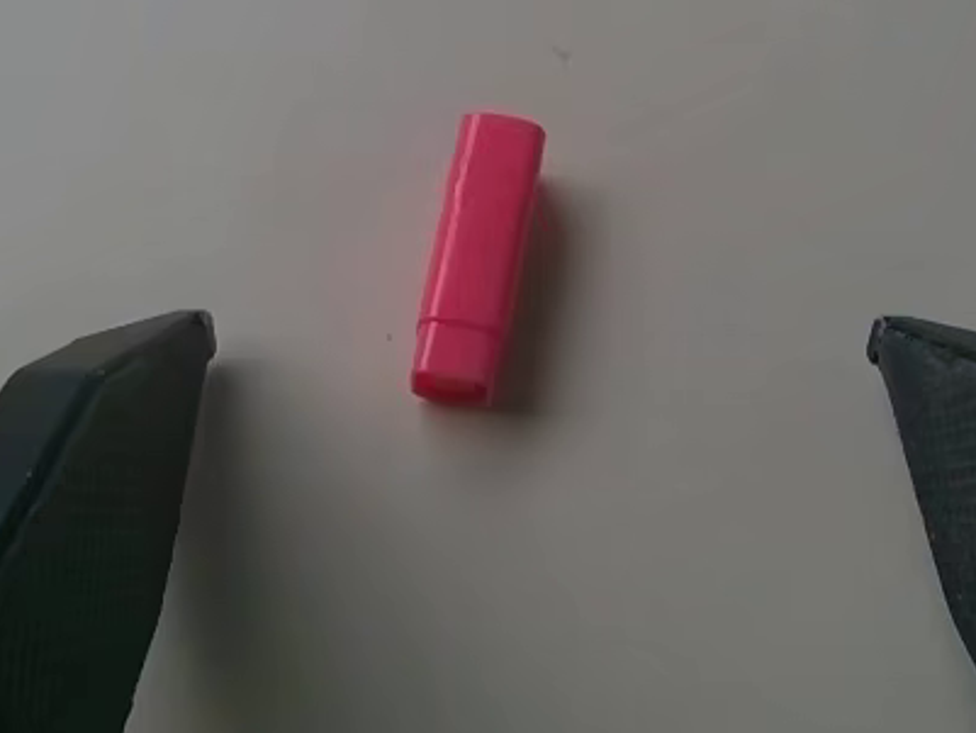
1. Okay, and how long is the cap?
3.2 cm or so.
